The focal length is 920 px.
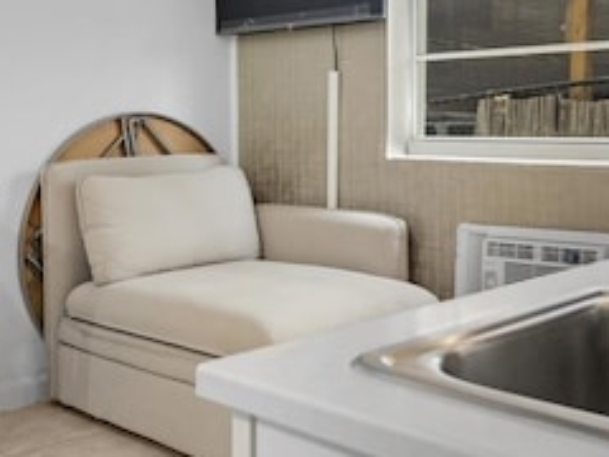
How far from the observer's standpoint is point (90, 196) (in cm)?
319

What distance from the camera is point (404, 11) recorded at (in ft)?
11.4

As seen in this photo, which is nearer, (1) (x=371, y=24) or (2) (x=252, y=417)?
(2) (x=252, y=417)

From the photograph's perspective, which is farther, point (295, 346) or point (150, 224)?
point (150, 224)

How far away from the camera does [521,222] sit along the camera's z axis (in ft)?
10.2

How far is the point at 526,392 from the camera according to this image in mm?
1070

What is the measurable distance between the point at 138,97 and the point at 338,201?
93cm

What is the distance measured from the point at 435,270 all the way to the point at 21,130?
161 cm

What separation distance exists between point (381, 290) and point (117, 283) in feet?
2.93

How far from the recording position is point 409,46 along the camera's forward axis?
3.51 m

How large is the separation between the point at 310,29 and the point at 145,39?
2.25 feet

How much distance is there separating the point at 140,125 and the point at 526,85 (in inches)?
60.7

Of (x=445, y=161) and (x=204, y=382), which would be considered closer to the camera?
(x=204, y=382)

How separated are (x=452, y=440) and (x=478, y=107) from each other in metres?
2.81

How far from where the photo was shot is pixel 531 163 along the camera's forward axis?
308cm

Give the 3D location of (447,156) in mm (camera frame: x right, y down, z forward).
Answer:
(535, -277, 3442)

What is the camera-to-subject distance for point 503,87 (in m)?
3.30

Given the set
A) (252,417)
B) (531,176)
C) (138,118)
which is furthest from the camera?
(138,118)

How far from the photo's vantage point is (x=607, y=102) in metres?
3.01

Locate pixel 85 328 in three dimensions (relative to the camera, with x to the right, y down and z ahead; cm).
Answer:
(-77, 34, 325)

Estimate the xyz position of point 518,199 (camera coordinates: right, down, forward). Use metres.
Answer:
(0.72, -0.11, 3.12)

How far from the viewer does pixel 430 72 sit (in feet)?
11.5

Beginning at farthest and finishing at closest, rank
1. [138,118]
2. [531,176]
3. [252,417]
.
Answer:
1. [138,118]
2. [531,176]
3. [252,417]
